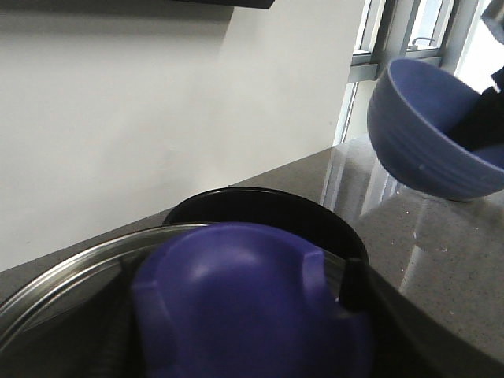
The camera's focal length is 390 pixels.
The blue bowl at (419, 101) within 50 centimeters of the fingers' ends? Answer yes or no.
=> yes
